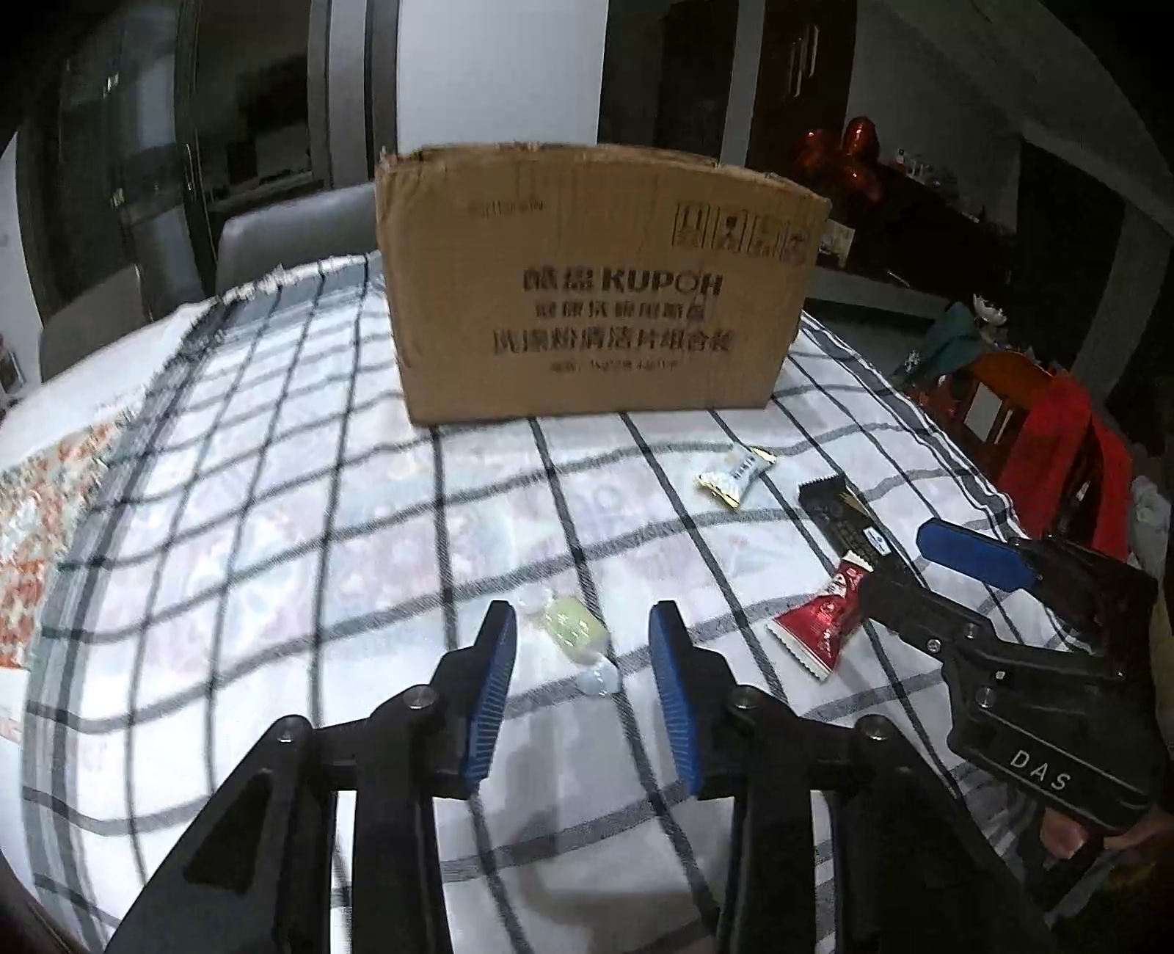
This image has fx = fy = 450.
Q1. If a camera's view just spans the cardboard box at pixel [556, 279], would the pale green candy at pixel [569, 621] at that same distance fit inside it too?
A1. yes

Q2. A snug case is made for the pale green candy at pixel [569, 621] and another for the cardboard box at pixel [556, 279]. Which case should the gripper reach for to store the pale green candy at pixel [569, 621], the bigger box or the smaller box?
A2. the smaller box

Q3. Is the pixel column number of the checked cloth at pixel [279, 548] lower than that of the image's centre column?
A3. yes

